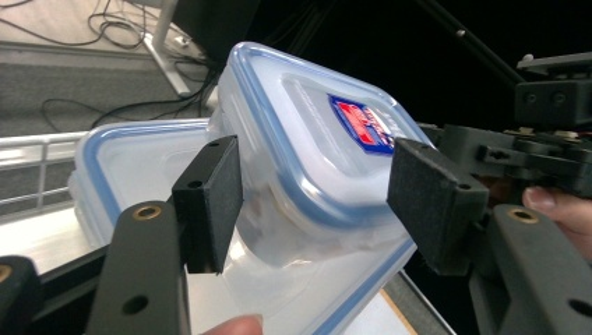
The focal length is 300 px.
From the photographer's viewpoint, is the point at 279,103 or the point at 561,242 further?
the point at 279,103

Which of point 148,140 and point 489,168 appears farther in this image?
point 489,168

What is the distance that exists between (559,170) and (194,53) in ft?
6.90

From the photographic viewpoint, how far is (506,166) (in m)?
0.18

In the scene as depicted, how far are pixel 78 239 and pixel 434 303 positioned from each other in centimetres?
169.8

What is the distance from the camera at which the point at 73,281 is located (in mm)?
62

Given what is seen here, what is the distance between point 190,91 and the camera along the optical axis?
170.4 cm

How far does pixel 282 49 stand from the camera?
1507 millimetres

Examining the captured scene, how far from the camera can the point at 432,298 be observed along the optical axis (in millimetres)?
1512

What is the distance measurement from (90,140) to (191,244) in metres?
0.08

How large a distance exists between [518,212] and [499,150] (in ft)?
0.39

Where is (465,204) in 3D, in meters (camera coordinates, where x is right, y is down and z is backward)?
(0.041, 0.009, -0.073)

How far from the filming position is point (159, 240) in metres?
0.06

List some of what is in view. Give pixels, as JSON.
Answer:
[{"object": "small container", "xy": [307, 150]}]

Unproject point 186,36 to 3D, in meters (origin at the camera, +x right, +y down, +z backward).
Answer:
(-0.741, -0.884, -2.036)

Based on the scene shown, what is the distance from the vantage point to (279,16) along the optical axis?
147.1cm

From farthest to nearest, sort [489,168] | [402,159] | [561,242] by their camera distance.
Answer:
1. [489,168]
2. [402,159]
3. [561,242]

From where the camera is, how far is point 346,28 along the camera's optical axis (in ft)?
4.27
